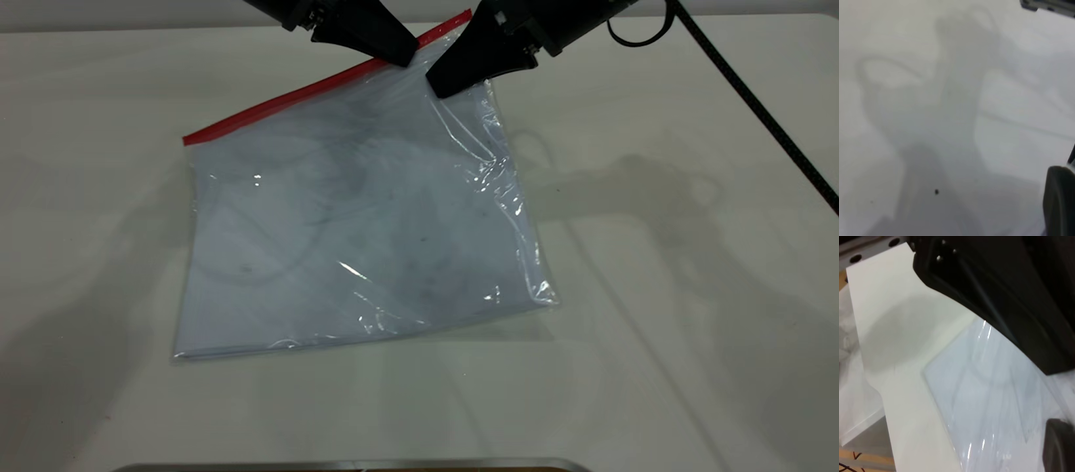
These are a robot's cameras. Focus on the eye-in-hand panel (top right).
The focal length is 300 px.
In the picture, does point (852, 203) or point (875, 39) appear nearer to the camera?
point (852, 203)

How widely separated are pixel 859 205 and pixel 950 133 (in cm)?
11.8

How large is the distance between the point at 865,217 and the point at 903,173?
0.168 feet

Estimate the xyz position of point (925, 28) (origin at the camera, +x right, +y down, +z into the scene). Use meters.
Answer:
(-0.038, -0.108, 0.368)

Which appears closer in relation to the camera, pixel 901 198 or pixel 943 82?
pixel 901 198

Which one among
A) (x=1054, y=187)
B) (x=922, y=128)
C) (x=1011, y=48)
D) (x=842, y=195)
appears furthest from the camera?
(x=1011, y=48)

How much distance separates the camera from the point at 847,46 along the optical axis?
1.001 ft

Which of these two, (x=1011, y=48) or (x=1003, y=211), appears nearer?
(x=1003, y=211)

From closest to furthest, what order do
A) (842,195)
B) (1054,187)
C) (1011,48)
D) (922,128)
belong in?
(1054,187)
(842,195)
(922,128)
(1011,48)

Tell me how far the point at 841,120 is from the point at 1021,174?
20.6cm

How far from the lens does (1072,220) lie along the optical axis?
0.287 ft

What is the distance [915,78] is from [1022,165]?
16.2 cm

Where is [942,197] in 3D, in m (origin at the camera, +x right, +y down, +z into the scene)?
(-0.014, 0.078, 0.292)

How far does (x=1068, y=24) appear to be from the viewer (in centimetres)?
51.0

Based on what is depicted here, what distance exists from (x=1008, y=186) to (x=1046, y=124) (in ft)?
0.360

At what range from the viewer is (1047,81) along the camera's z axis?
43.1 centimetres

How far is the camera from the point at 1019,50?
43.0 centimetres

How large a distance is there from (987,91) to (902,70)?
0.361ft

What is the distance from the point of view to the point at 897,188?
27.4 centimetres

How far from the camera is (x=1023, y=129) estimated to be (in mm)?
380

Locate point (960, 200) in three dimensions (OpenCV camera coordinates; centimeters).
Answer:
(0.4, 8.3, 30.1)

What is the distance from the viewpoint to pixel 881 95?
303 millimetres

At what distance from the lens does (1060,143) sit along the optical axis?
0.397 m
